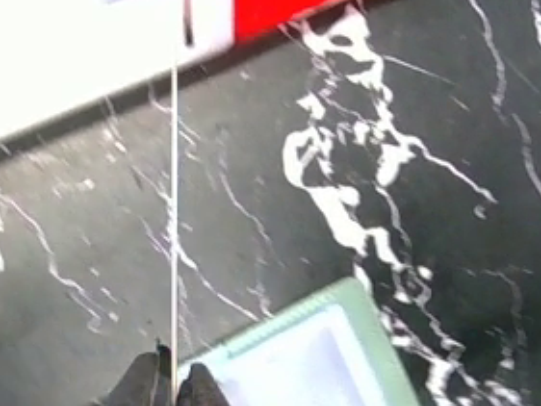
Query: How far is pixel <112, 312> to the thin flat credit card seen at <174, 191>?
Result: 4.8 cm
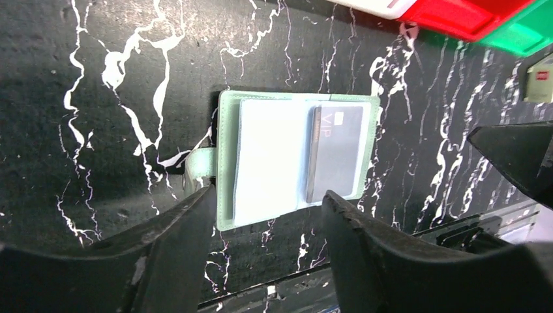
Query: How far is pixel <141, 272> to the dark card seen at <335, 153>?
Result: 20.4 cm
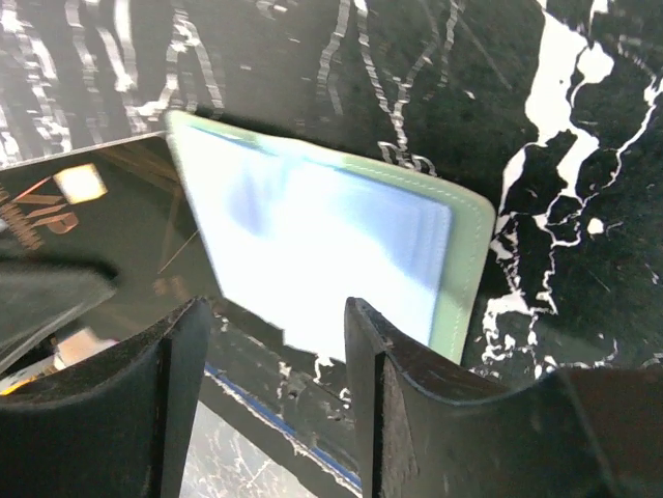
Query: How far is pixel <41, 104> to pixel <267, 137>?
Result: 22.5 cm
